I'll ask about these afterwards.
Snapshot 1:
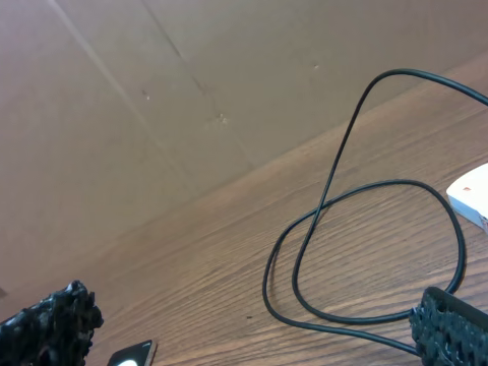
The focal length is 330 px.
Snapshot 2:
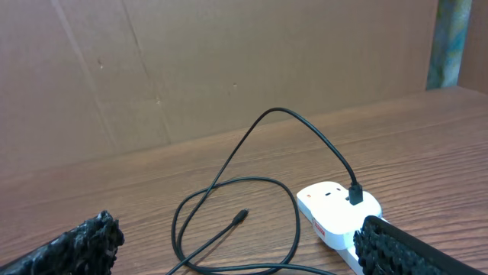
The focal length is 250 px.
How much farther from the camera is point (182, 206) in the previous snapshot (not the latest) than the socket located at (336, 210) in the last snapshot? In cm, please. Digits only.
45.7
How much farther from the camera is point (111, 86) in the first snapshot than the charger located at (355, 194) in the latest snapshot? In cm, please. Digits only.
36.8
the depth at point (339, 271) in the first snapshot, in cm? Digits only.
32.6
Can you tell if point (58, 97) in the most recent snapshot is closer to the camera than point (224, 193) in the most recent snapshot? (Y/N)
N
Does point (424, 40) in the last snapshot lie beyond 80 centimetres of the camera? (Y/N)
N
